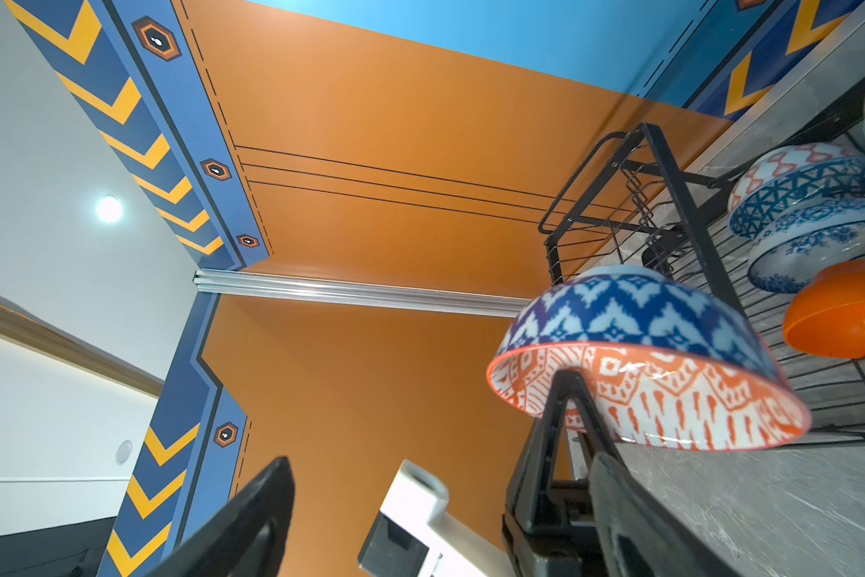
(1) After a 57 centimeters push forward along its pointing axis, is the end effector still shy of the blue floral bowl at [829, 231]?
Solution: no
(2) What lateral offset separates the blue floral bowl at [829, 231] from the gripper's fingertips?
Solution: right by 37.1 centimeters
